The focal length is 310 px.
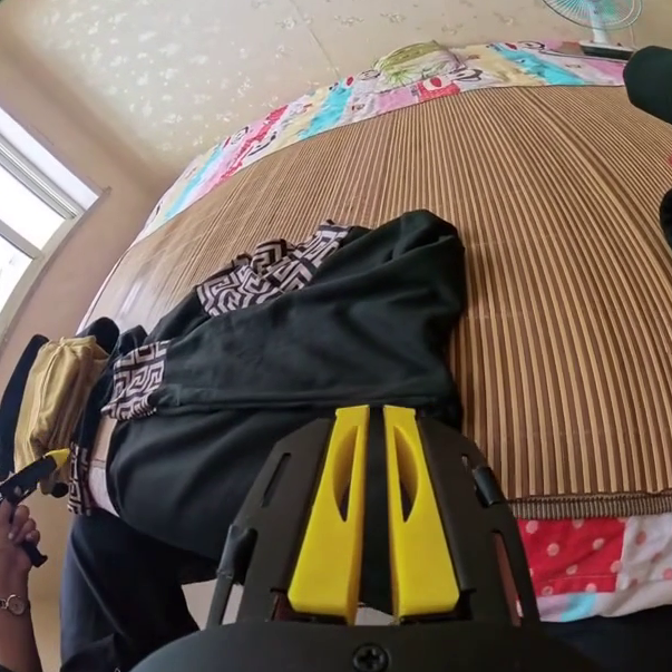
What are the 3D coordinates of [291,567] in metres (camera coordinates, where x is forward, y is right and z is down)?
(0.056, -0.011, 0.050)

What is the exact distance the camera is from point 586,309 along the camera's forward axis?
0.204m

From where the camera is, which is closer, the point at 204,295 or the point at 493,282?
the point at 493,282

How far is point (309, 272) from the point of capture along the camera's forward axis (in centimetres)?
38.5

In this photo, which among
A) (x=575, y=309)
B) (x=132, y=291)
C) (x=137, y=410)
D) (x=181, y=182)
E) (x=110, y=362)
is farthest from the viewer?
(x=181, y=182)

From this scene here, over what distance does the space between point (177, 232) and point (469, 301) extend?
92.1 centimetres

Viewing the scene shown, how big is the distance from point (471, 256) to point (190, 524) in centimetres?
40.4

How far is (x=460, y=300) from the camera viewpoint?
10.08 inches

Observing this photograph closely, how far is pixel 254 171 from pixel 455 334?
837 mm

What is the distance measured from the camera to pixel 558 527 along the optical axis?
0.434 feet

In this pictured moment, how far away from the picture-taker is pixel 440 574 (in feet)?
0.168

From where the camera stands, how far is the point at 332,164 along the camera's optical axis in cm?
62.8

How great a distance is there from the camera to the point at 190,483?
0.282 m

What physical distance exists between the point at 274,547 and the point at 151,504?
0.365 metres

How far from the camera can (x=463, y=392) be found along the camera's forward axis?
21.2 cm

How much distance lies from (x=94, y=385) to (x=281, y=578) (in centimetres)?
64.4

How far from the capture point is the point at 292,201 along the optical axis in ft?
1.925

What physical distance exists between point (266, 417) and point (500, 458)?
203mm

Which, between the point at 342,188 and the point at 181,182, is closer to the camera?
the point at 342,188

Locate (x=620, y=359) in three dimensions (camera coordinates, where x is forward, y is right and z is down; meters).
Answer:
(0.169, 0.204, 0.003)

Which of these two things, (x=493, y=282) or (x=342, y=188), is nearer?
(x=493, y=282)

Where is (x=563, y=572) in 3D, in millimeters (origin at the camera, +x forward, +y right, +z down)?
(121, 142, 138)

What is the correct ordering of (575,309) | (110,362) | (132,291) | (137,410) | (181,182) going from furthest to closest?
1. (181,182)
2. (132,291)
3. (110,362)
4. (137,410)
5. (575,309)
